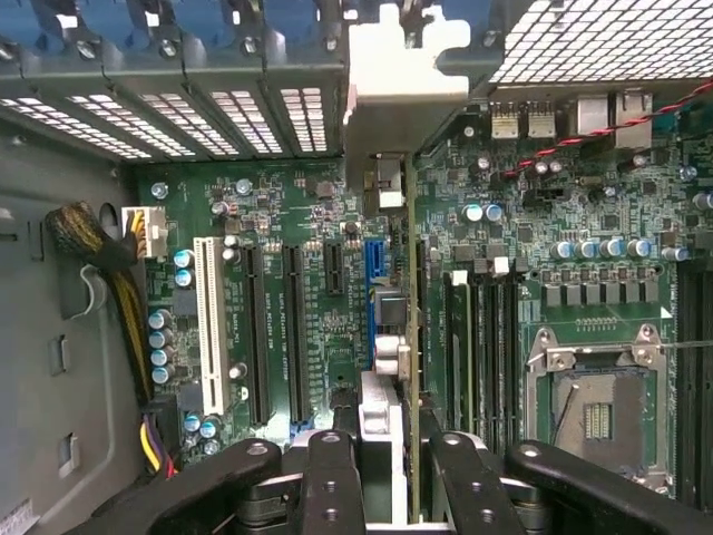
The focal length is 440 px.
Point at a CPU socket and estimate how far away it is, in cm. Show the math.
Location: (597, 407)
Edges: (525, 406), (667, 406)
Span in the image = 667 - 525 = 142 px
Actual span ≈ 7.8 cm
Depth = focal length × actual span / span in the image = 440 × 7.8 / 142 = 24.2 cm
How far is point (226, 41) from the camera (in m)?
0.107
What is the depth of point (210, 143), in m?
0.184
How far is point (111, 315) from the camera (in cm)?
20.0
